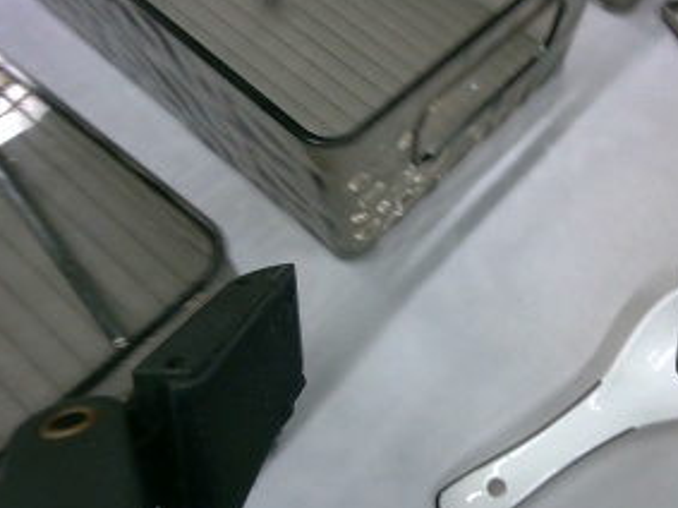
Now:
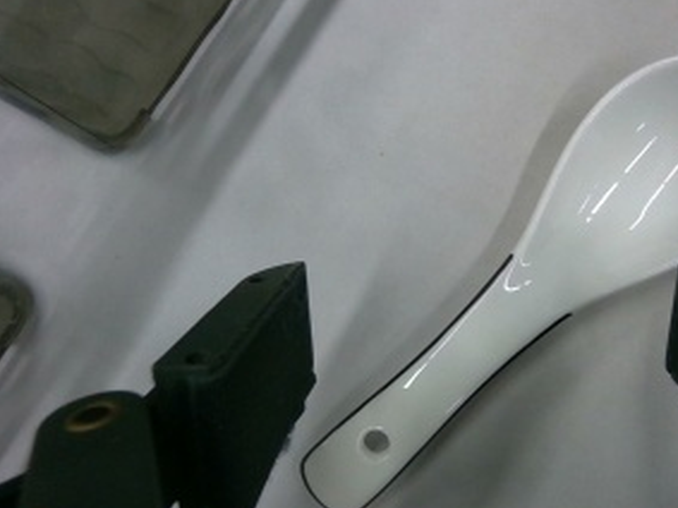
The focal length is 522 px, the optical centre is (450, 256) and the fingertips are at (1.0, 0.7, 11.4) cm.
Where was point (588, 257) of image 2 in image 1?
[650, 394]
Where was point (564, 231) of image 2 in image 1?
[636, 373]
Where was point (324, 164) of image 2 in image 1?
[480, 296]
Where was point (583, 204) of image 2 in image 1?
[651, 356]
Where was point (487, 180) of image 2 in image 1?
[583, 330]
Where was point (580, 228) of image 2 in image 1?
[648, 374]
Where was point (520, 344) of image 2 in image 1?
[601, 440]
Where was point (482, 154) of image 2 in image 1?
[583, 312]
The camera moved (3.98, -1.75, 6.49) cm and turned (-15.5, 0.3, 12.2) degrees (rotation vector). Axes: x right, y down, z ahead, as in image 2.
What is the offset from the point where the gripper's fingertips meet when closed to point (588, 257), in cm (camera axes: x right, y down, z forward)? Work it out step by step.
Same point in image 1: (650, 394)
Lens distortion: small
Without the rotation = (650, 394) rotated by (15.5, -0.3, -12.2) degrees = (652, 207)
Parallax in x = 652 - 588 = 64 px
Pixels from centre = 652 - 450 = 202 px
Depth = (focal length · move right - pixels from centre · move ahead) / parallax = (522 · 3.98 - 202 · 6.49) / 64 = (2077.56 - 1310.98) / 64 = 766.58 / 64 = 12.0 cm
Right of the camera = (x - centre x) · depth / focal length = (588 - 450) · 12.0 / 522 = 3.2 cm
Down from the camera = (y - centre y) · depth / focal length = (257 - 256) · 12.0 / 522 = 0.0 cm
Offset = (right, down, depth) - fingertips = (3.2, 0.0, 12.0) - (1.0, 0.7, 11.4) = (2.2, -0.7, 0.6) cm
Between the fingers? maybe
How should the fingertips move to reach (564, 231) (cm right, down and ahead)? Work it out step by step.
Same point in image 1: (636, 373)
Lens distortion: small
Without the rotation = (636, 373) rotated by (15.5, -0.3, -12.2) degrees = (636, 190)
Parallax in x = 636 - 564 = 72 px
Pixels from centre = 636 - 450 = 186 px
Depth = (focal length · move right - pixels from centre · move ahead) / parallax = (522 · 3.98 - 186 · 6.49) / 72 = (2077.56 - 1207.14) / 72 = 870.42 / 72 = 12.1 cm
Right of the camera = (x - centre x) · depth / focal length = (564 - 450) · 12.1 / 522 = 2.6 cm
Down from the camera = (y - centre y) · depth / focal length = (231 - 256) · 12.1 / 522 = -0.6 cm
Offset = (right, down, depth) - fingertips = (2.6, -0.6, 12.1) - (1.0, 0.7, 11.4) = (1.6, -1.3, 0.7) cm
Between the fingers? maybe
